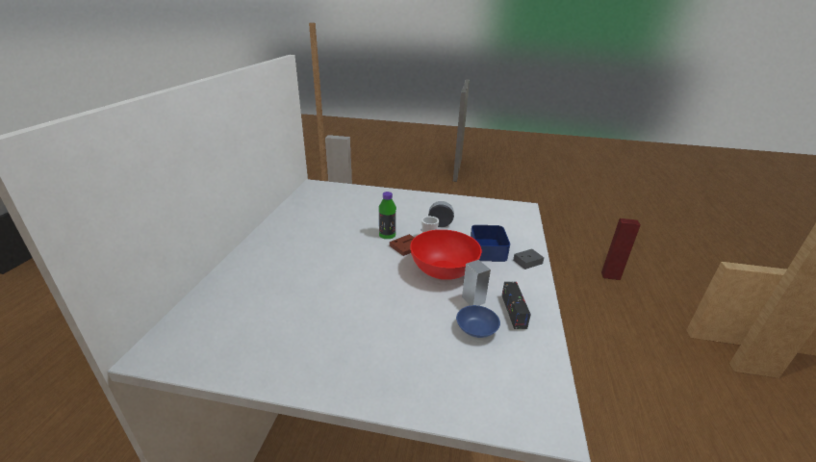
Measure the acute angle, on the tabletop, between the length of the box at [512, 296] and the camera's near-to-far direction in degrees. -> 3°
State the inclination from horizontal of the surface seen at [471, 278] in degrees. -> 89°
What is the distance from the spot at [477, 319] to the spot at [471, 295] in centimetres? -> 6.2 cm
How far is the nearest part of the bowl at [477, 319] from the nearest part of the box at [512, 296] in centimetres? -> 3.7 cm
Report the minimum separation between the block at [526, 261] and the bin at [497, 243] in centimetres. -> 1.5 cm
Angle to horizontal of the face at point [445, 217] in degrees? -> 90°
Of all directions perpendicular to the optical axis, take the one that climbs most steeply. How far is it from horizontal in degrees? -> 60°
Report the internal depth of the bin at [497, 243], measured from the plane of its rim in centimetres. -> 5.1 cm
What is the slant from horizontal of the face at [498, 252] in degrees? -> 90°
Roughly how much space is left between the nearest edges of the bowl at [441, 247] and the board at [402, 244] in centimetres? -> 4.3 cm
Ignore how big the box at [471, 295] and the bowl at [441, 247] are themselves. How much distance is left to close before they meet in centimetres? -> 2.6 cm
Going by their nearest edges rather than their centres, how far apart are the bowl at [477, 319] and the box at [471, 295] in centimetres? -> 2.1 cm
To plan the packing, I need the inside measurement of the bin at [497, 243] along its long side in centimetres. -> 11.9 cm
